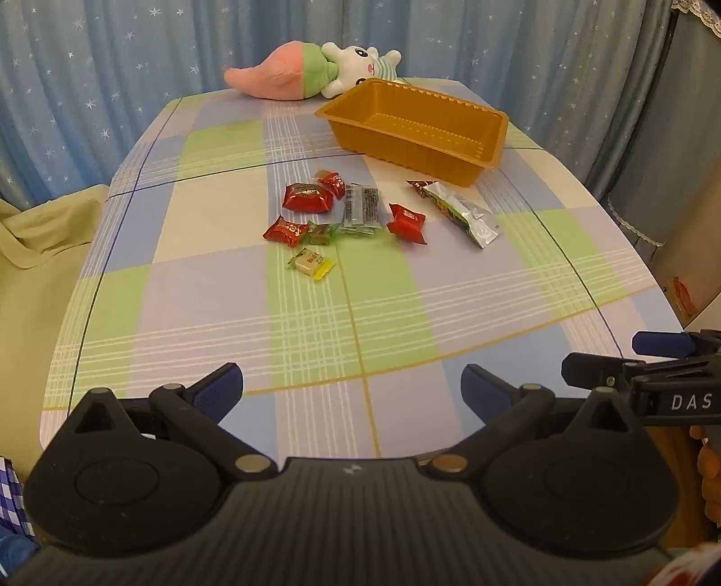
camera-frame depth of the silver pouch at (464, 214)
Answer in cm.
Depth: 38.8 cm.
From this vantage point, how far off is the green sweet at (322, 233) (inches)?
I'd say 14.5 in.
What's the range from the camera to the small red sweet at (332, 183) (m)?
About 0.427 m.
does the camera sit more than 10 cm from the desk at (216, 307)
Yes.
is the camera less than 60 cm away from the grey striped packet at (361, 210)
Yes.
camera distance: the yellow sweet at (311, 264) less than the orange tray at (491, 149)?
Yes.
